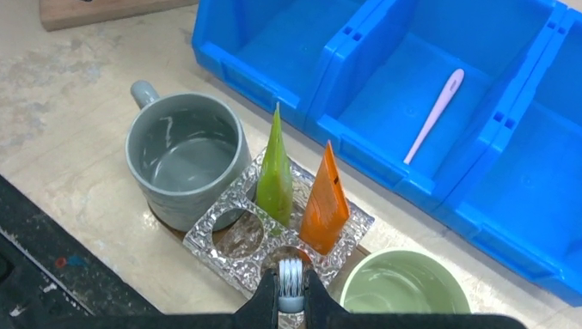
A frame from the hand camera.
[request] How far into the scene is the spot at 108,134, counting from the camera? [cm]
[reply] Approx. 41.8 cm
[request] Which has the larger distance to the camera, the spot at 481,172 or the spot at 376,236?
[reply] The spot at 376,236
[request] i need the depth for the spot at 532,14
[cm]
[reply] Approx. 39.0 cm
[request] What's the distance from my viewpoint to the spot at 521,9? [cm]
[reply] Approx. 39.3 cm
[request] How far away does the spot at 64,43 sit from the point where this was shot? [cm]
[reply] Approx. 47.4 cm
[request] What's the straight distance from the spot at 64,43 over to the spot at 96,167? [cm]
[reply] Approx. 18.7 cm
